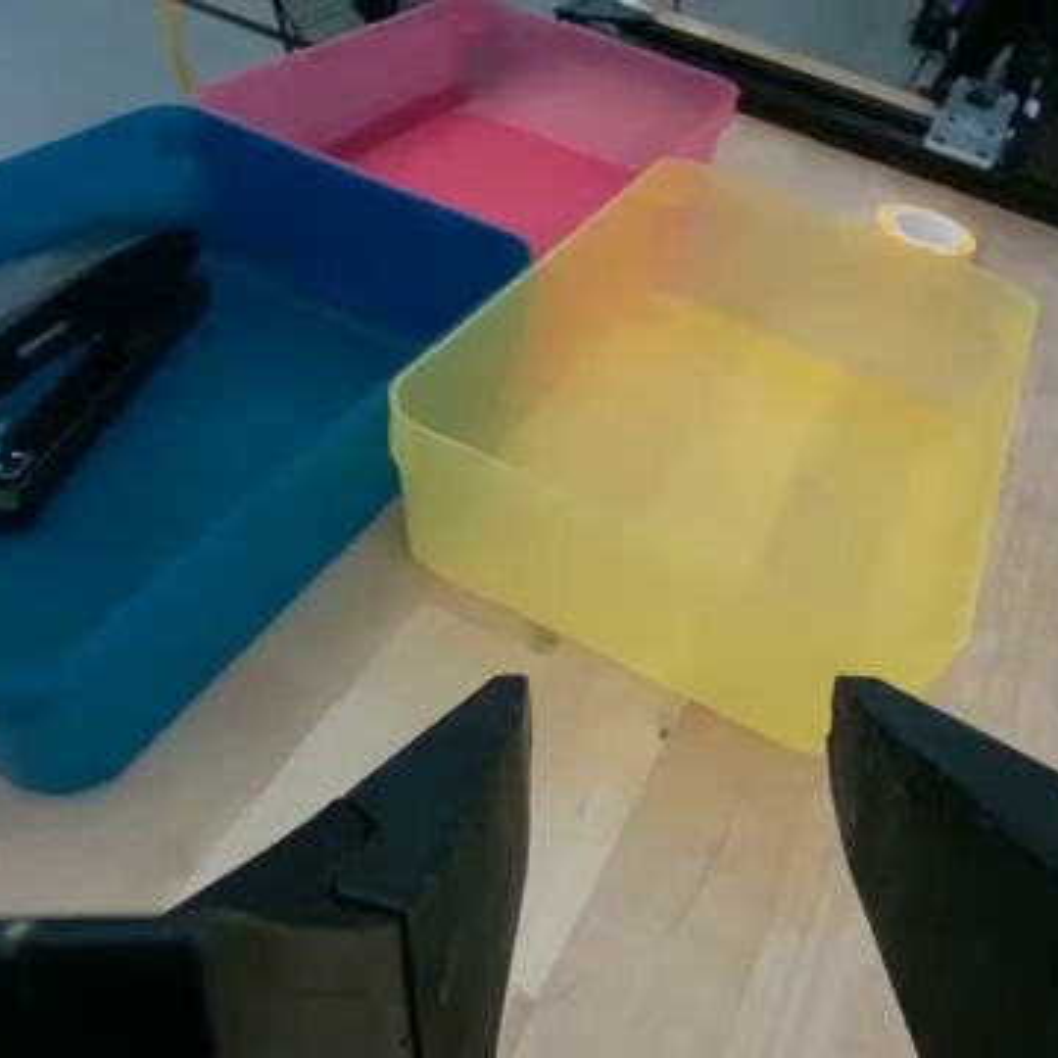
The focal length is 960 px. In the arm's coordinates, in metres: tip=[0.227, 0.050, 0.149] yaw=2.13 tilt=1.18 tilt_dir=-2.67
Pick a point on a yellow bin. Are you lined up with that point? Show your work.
Yellow bin: pixel (724, 486)
Where the gripper would land if lowered straight down: below the picture
Offset right in the picture ≈ 0.080 m
Offset up in the picture ≈ 0.233 m
Picture right, in the arm's axes = (cos(yaw), sin(yaw)) = (cos(2.13), sin(2.13)) = (-0.531, 0.848)
Picture up, in the arm's axes = (-sin(yaw), cos(yaw)) = (-0.848, -0.531)
Move = offset right * picture right + offset up * picture up = 0.080 * (-0.531, 0.848) + 0.233 * (-0.848, -0.531) = (-0.240, -0.056) m
New position = tip + move = (0.227, 0.050) + (-0.240, -0.056) = (-0.013, -0.006) m
Length of the move = sqrt((-0.240)^2 + (-0.056)^2) = 0.246 m
Lined up (within 0.02 m)? 0.246 >= 0.02, so no
